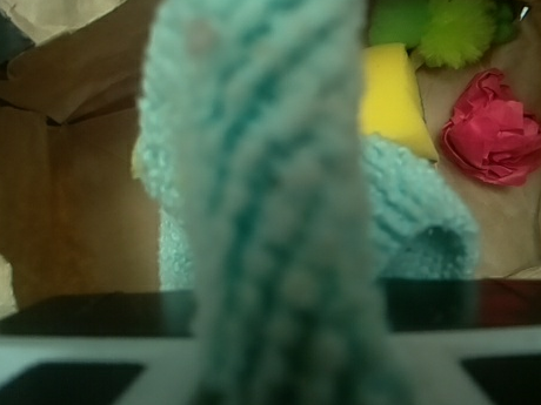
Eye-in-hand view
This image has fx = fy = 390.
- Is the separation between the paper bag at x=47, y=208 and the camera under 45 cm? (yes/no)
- yes
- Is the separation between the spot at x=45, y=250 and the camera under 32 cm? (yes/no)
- yes
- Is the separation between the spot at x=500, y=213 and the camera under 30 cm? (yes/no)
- yes
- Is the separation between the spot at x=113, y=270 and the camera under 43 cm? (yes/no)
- yes
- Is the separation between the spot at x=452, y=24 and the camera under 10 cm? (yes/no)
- no
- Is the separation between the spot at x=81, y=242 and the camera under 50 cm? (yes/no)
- yes
